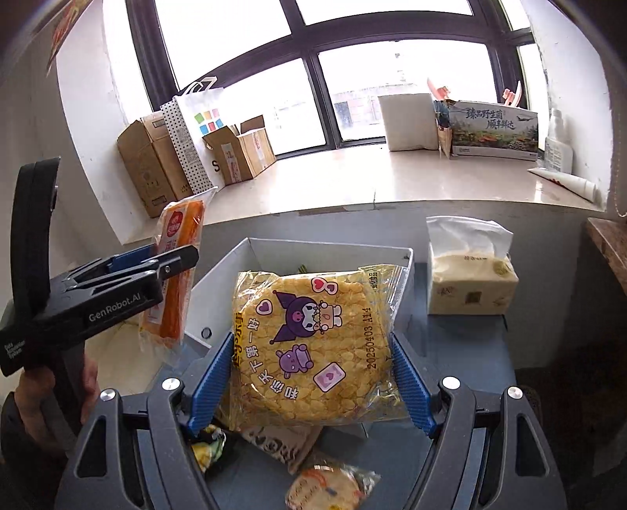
The depth of pixel [312, 217] is 17.3 inches.
The actual distance between pixel [273, 76] and pixel [388, 238] is close to 32.4 inches.
The straight-line distance between pixel [472, 280] and pixel [312, 217] is 11.6 inches.
